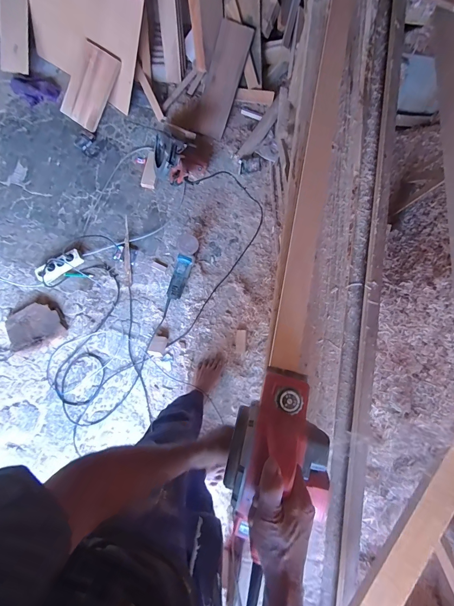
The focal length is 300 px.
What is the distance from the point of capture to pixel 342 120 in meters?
0.702

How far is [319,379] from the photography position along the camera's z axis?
1.894 feet

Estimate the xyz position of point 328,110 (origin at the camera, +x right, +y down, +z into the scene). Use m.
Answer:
(0.232, -0.438, 0.694)

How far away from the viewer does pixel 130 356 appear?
1.257m

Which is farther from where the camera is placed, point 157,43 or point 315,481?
point 157,43

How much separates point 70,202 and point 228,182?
0.736 m

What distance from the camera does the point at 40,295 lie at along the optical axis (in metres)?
1.282

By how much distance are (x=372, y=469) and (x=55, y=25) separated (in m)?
2.299

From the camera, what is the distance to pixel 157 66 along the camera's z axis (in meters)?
1.579

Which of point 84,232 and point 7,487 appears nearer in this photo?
point 7,487

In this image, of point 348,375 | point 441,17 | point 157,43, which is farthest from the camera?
point 157,43

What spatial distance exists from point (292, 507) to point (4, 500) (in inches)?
11.65

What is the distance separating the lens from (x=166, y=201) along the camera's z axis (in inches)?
54.98

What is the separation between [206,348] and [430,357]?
2.655ft

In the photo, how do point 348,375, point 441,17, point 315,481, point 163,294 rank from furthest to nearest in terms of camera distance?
1. point 163,294
2. point 441,17
3. point 348,375
4. point 315,481

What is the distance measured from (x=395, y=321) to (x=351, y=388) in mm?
463

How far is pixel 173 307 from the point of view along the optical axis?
50.43 inches

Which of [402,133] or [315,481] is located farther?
[402,133]

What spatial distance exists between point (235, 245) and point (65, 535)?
120.6 cm

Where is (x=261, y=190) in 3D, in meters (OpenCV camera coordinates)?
(0.161, -0.526, 1.421)

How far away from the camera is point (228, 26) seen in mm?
1333

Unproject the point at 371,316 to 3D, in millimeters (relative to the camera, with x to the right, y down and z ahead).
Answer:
(350, 32, 734)

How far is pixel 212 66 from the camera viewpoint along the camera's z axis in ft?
4.606
